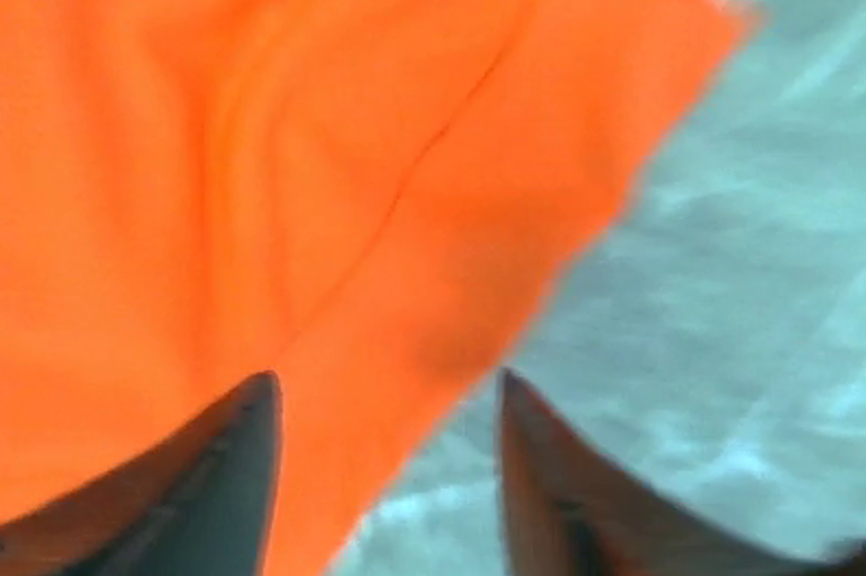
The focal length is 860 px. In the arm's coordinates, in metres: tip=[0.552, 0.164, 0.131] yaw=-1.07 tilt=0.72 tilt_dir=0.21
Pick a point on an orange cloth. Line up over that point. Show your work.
Orange cloth: pixel (126, 88)
Going straight down, the gripper lands at: (321, 303)
Offset right in the picture: about -0.046 m
Offset up in the picture: about 0.055 m
Picture right, in the arm's axes = (cos(yaw), sin(yaw)) = (cos(-1.07), sin(-1.07)) = (0.480, -0.877)
Picture up, in the arm's axes = (-sin(yaw), cos(yaw)) = (0.877, 0.480)
Move = offset right * picture right + offset up * picture up = -0.046 * (0.480, -0.877) + 0.055 * (0.877, 0.480) = (0.026, 0.067) m
Goal = tip + move = (0.552, 0.164) + (0.026, 0.067) = (0.578, 0.231) m
Distance to move = sqrt(0.026^2 + 0.067^2) = 0.072 m
Lined up already (within 0.02 m)? 0.072 >= 0.02, so no
